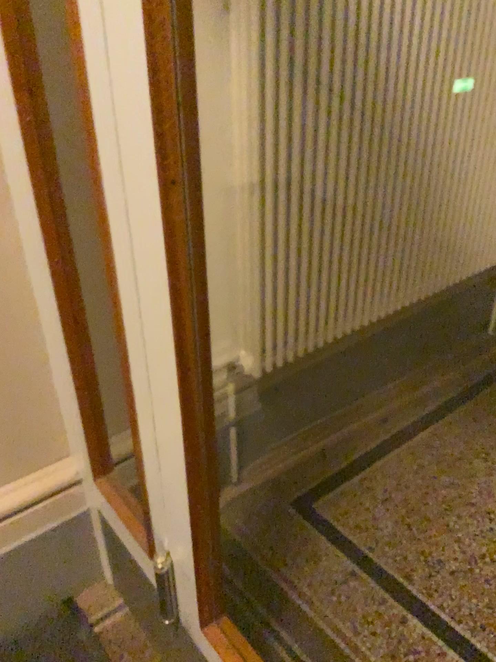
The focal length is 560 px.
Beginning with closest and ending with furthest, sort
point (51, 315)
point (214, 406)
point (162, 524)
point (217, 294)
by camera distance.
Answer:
point (162, 524)
point (51, 315)
point (217, 294)
point (214, 406)

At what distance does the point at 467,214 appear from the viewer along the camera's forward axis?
221cm

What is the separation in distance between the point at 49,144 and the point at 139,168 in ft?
1.49

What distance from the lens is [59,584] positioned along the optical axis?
1.50 metres

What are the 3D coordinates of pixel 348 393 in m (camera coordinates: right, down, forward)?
(0.42, 0.28, 2.27)

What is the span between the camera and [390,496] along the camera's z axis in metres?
1.86

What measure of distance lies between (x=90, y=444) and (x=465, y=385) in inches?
68.2

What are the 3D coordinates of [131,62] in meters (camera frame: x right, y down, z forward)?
(-0.13, -0.29, 0.61)

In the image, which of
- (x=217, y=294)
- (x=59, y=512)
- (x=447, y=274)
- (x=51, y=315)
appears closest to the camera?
(x=51, y=315)

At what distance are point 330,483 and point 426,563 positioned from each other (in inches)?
15.9

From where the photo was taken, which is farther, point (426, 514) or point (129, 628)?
point (426, 514)

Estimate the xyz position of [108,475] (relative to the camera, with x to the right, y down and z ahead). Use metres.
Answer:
(-0.33, 0.37, 1.34)

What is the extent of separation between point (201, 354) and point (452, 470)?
152 cm

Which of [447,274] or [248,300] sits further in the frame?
[447,274]

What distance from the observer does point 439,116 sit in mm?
1842

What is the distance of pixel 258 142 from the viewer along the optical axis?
1426mm

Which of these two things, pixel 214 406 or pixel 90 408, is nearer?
pixel 90 408

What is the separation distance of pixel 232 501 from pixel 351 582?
0.46 meters

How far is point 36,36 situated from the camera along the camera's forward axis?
102 cm

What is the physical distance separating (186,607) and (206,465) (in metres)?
0.43

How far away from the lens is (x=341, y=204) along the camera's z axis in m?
1.70

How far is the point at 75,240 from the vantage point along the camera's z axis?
1.25 meters

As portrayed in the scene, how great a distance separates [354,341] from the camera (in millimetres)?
2154
